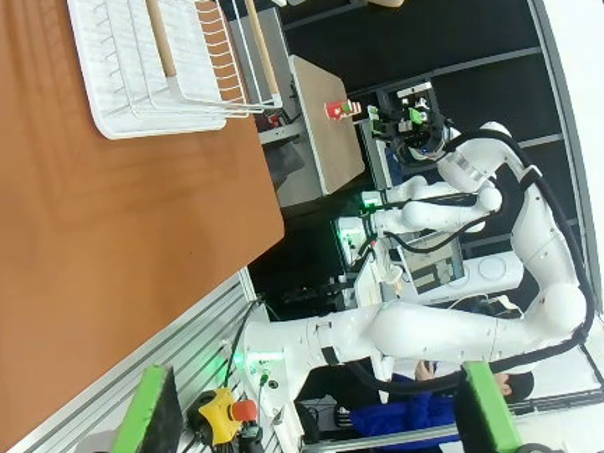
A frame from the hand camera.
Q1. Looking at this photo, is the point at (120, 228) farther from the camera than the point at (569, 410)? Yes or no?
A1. No

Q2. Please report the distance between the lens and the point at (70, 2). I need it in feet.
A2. Approx. 1.9 feet

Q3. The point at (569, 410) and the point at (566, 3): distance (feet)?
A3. Approx. 11.3 feet

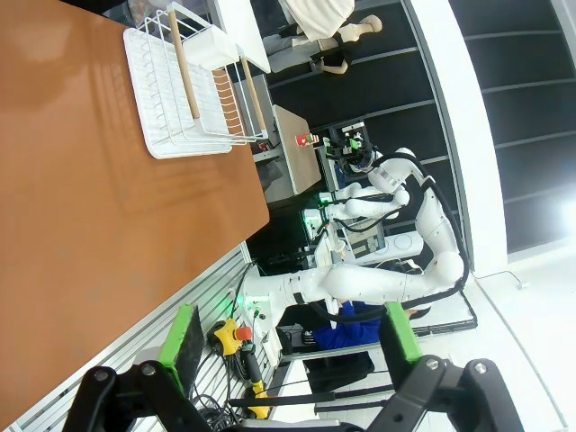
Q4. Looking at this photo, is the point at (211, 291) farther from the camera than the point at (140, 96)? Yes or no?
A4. Yes

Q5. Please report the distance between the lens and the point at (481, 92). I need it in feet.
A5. Approx. 12.4 feet

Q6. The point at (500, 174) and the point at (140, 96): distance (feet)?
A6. Approx. 15.9 feet

